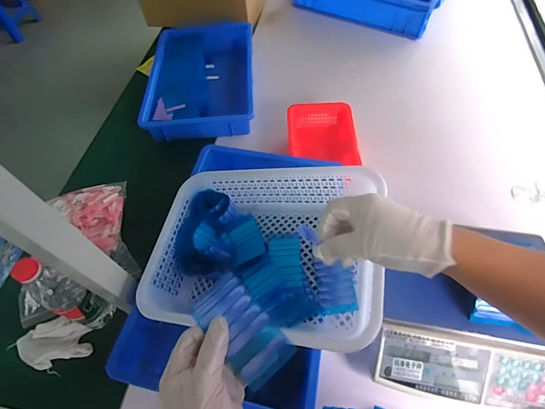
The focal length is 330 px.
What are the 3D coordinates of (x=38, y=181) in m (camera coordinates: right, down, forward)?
(-0.820, -0.082, 1.156)

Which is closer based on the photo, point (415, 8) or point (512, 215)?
point (512, 215)

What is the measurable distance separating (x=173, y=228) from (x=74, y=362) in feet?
1.006

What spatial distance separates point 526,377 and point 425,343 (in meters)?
0.152

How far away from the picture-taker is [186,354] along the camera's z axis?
29.5 centimetres

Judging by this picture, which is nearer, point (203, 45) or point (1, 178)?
point (1, 178)

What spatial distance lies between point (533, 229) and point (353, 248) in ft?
2.005

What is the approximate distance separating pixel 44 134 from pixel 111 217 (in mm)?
1181

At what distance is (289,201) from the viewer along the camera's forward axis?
594 mm

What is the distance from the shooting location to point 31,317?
25.51 inches

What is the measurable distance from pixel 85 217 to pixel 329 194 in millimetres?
525

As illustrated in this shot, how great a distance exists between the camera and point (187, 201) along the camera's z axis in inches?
23.88

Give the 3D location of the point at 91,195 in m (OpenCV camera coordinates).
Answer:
(-0.417, -0.021, 0.762)

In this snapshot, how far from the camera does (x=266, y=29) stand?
1.199 m

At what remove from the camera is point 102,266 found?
470mm

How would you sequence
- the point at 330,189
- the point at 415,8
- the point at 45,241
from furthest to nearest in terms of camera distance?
1. the point at 415,8
2. the point at 330,189
3. the point at 45,241

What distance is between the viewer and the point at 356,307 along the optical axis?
471 mm

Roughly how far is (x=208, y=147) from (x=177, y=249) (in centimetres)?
22.2

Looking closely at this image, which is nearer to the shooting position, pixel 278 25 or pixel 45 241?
pixel 45 241

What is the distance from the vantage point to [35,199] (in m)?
0.345

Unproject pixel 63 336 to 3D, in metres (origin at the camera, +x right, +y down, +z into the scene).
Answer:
(-0.388, 0.244, 0.613)

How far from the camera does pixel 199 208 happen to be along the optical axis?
0.614 m

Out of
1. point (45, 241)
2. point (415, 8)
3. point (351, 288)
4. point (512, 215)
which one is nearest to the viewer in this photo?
point (45, 241)
